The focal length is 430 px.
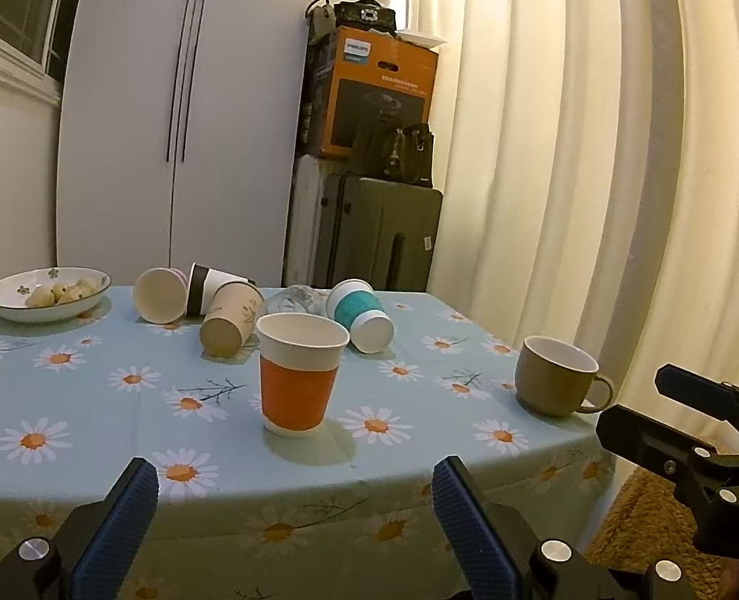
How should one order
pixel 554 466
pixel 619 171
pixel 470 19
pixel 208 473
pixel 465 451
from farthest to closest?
pixel 470 19 > pixel 619 171 > pixel 554 466 > pixel 465 451 > pixel 208 473

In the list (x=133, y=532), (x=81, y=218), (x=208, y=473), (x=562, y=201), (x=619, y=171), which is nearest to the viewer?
(x=133, y=532)

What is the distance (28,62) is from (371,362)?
1.415 metres

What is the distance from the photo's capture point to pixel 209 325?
0.448 meters

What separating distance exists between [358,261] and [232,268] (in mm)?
628

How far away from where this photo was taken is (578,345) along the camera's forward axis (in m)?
1.032

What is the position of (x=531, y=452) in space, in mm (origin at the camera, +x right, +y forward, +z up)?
(166, 390, -145)

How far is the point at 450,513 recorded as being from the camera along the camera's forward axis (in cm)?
10.2

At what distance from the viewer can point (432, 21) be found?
1592 millimetres

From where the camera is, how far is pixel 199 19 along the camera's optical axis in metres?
1.400

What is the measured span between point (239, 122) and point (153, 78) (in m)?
0.413

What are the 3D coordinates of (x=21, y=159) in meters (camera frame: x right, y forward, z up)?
(-1.106, 1.023, 0.518)

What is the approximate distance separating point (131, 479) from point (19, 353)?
0.439 metres

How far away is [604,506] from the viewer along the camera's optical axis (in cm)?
44.5

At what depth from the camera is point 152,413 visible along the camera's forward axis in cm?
33.4

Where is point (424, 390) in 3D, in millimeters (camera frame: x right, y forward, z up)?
(63, 476, -100)

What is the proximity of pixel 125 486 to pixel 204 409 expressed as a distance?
29.5 cm

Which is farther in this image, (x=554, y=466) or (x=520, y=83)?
(x=520, y=83)

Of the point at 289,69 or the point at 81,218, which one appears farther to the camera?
the point at 289,69

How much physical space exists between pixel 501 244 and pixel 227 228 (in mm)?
1098

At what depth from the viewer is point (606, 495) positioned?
1.475 feet

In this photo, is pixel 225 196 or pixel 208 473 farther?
pixel 225 196

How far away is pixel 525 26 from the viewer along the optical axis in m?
1.142
